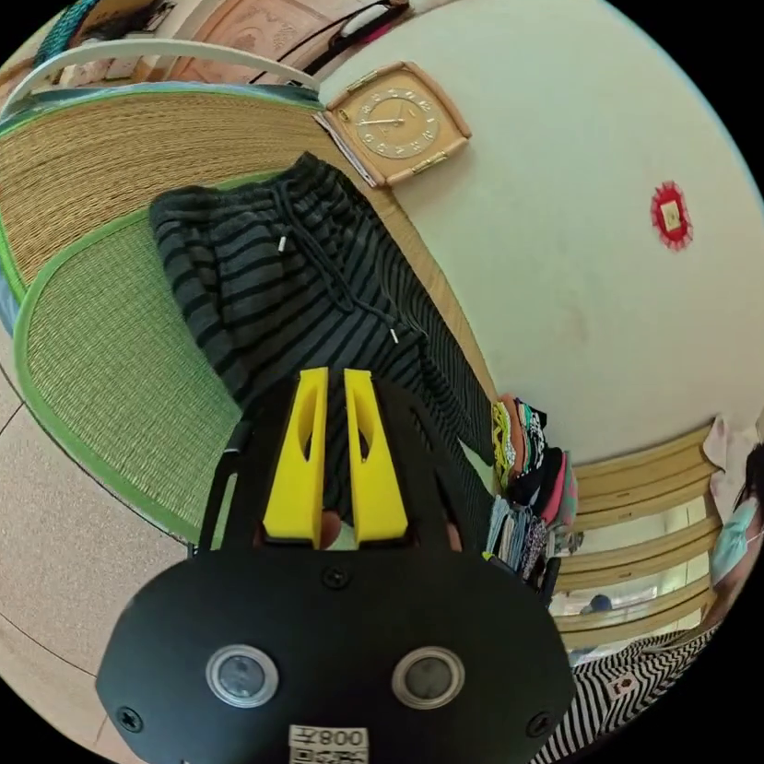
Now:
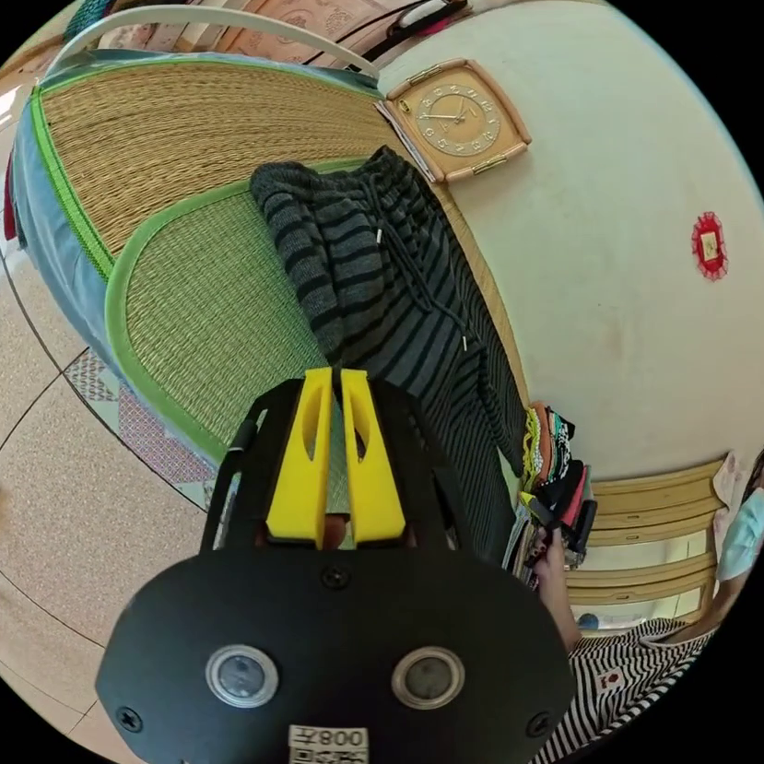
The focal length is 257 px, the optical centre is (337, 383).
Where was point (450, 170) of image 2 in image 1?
[390, 173]
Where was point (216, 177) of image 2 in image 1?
[122, 206]
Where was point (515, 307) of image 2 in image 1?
[469, 302]
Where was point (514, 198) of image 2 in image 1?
[456, 193]
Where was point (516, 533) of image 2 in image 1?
[496, 528]
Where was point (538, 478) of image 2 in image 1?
[513, 471]
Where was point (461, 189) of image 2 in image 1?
[404, 191]
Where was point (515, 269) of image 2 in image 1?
[464, 264]
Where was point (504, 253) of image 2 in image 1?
[451, 249]
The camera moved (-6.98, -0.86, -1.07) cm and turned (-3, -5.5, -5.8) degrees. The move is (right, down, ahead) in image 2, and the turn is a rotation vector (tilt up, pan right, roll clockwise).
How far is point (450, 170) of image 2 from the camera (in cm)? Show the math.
Match in image 1: (390, 173)
Lens distortion: too large to triangulate
Depth by eye: about 59.4 cm
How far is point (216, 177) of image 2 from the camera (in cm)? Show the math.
Match in image 1: (122, 206)
Lens distortion: too large to triangulate
Depth by eye: about 23.0 cm
